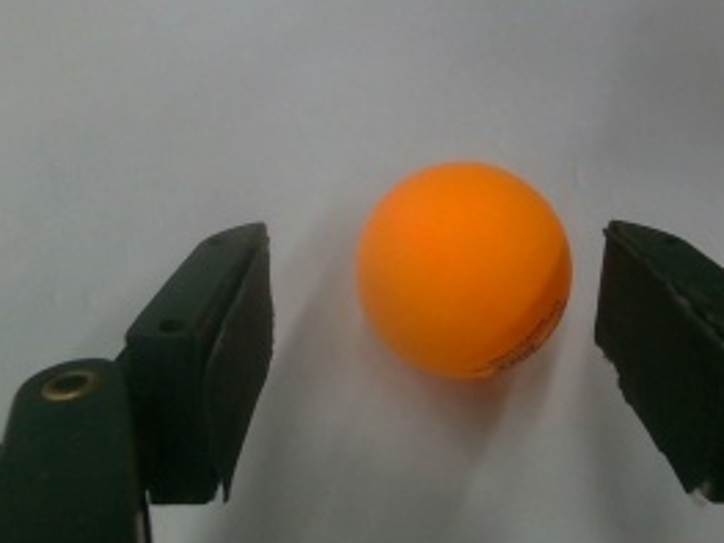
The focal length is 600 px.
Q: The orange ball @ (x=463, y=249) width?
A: The estimated width of the orange ball @ (x=463, y=249) is 32mm.
